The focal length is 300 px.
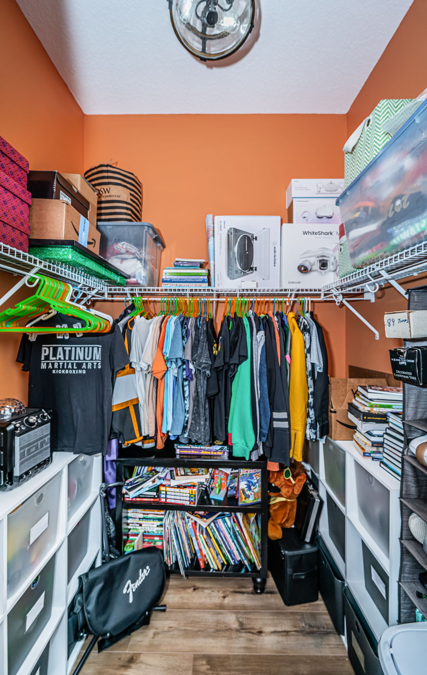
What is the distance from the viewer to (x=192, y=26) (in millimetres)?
1291

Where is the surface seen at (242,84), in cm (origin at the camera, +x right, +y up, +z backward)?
(19, 165, -198)

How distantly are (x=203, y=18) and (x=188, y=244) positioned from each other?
1.19 meters

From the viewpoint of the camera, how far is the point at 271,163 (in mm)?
2260

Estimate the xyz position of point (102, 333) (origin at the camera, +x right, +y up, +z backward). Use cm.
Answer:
(-59, 2, -161)

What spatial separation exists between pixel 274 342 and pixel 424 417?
824 mm

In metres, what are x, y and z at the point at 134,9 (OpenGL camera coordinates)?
(-0.40, 1.66, -1.54)

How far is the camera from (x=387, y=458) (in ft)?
4.30

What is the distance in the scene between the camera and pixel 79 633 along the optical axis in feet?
4.85

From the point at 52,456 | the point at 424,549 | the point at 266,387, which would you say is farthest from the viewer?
the point at 266,387

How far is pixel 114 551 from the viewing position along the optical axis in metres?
1.79

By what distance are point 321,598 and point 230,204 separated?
2.61 metres

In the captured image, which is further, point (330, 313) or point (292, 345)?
point (330, 313)

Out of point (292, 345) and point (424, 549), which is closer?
point (424, 549)

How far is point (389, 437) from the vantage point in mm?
1312

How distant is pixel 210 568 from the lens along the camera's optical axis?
1.89 m

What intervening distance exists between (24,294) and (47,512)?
106 centimetres

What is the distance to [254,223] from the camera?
6.61 feet

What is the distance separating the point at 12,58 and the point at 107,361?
61.1 inches

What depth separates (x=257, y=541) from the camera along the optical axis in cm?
191

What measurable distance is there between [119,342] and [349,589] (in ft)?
5.58

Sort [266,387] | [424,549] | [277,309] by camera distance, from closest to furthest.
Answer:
[424,549] → [266,387] → [277,309]

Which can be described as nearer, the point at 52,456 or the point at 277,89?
the point at 52,456
